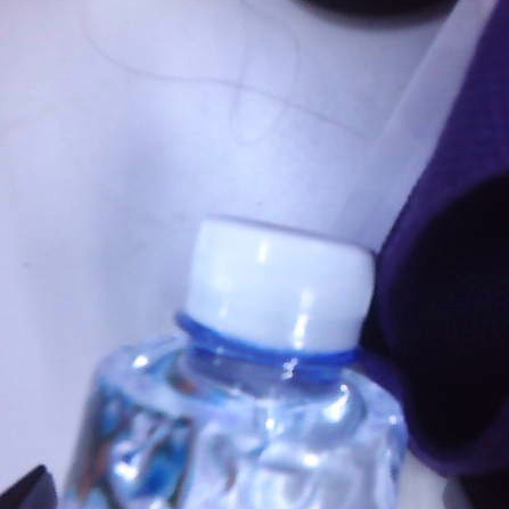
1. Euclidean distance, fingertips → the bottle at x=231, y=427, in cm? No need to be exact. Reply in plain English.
Measured from the fingertips, the bottle at x=231, y=427 is 2 cm away.
